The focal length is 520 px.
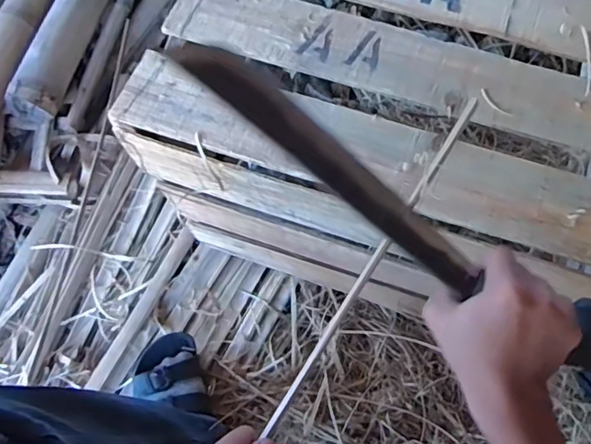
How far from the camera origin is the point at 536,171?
0.496 meters

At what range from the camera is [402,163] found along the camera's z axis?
52.2 cm

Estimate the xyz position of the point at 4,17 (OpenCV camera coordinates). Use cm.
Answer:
(-50.6, -36.0, 100.8)

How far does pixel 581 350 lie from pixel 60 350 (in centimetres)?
74.0

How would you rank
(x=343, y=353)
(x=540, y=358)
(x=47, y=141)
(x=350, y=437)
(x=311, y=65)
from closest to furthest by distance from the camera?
(x=540, y=358), (x=311, y=65), (x=350, y=437), (x=343, y=353), (x=47, y=141)

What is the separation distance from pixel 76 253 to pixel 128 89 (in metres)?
0.388

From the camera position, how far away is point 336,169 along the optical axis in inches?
14.91

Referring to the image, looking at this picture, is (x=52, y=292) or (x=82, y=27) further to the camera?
(x=82, y=27)

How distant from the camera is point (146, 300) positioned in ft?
2.810

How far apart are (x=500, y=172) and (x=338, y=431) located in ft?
1.421

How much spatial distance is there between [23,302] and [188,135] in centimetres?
49.6

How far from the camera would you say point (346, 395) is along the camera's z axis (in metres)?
0.765

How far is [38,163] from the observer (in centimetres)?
93.2

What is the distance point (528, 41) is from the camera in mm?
576

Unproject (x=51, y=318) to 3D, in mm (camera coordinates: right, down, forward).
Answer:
(-370, 150, 854)

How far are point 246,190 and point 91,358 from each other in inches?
16.69

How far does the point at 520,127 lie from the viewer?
525 millimetres

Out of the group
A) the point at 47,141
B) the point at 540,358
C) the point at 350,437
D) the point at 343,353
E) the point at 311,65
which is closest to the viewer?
the point at 540,358

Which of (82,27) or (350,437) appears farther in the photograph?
(82,27)

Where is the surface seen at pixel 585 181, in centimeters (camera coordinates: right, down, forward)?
(28.7, -4.0, 48.7)

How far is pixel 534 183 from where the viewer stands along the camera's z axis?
0.493 metres

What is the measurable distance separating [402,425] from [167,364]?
354mm

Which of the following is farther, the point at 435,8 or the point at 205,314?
the point at 205,314
